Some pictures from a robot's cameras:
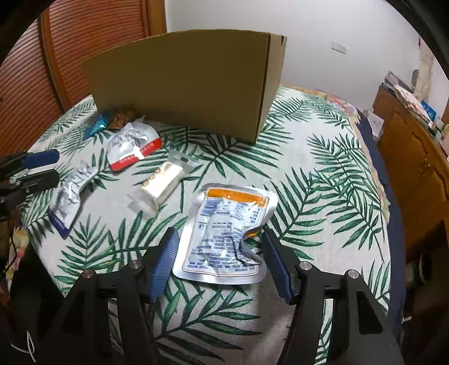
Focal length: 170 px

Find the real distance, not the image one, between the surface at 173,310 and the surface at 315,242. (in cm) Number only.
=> 11.9
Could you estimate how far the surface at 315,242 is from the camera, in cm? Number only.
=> 12.1
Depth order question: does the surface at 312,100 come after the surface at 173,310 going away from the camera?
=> yes
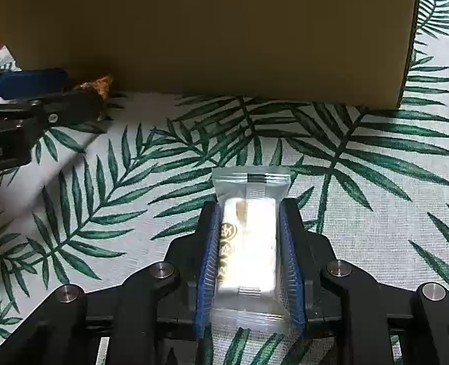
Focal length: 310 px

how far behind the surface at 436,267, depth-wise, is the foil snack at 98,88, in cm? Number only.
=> 7.9
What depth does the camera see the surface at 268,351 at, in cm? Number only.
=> 10.4
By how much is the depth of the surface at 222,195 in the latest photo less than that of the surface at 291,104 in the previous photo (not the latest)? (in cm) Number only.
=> 13.2
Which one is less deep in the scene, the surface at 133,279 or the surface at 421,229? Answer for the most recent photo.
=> surface at 133,279
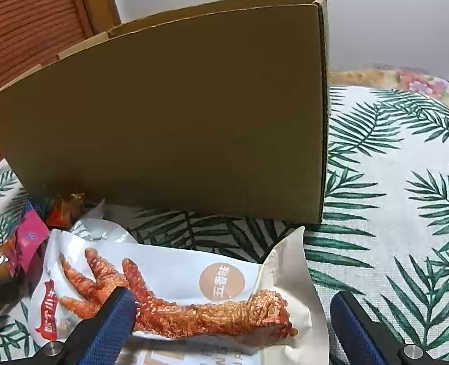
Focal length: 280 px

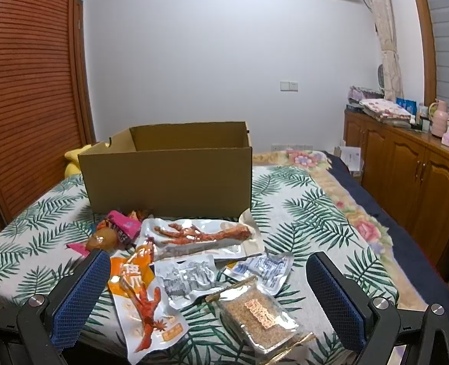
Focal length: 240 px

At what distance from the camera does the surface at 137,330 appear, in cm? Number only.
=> 19.1
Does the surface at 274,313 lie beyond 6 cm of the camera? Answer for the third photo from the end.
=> yes
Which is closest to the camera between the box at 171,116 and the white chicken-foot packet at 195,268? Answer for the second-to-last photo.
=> white chicken-foot packet
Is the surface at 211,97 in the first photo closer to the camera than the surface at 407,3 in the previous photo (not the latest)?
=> yes
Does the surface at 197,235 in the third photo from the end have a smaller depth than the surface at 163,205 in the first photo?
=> yes
